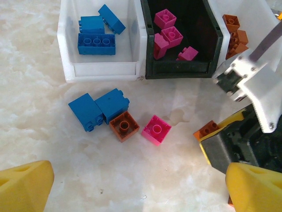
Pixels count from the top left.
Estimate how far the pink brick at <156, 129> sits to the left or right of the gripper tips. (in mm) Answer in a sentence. The side-to-side move that centers the gripper on the pink brick at <156, 129> is 25 mm right.
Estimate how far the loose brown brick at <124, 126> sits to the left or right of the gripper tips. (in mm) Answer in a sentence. The side-to-side move that centers the gripper on the loose brown brick at <124, 126> is 22 mm left.
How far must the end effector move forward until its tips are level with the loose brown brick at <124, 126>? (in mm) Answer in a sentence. Along the tool axis, the loose brown brick at <124, 126> sits beyond the tool tip by 145 mm.
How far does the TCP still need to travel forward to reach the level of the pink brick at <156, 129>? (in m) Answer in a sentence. The approach-axis offset between the TCP and the pink brick at <156, 129> is 0.145 m.
